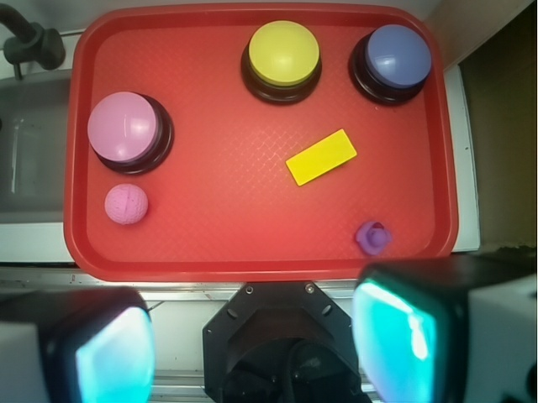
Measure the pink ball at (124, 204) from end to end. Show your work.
True size ≈ 4.0 cm
Opposite edges: (105, 204), (147, 204)
Size in the image = 147 - 105 = 42 px
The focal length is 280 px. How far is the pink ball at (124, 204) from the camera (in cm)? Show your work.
Depth = focal length × true size / size in the image = 280 × 4.0 / 42 = 26.7 cm
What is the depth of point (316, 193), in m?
0.300
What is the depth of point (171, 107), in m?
0.307
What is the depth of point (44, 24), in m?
0.305
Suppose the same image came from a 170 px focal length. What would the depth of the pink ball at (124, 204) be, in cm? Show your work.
Depth = focal length × true size / size in the image = 170 × 4.0 / 42 = 16.2 cm
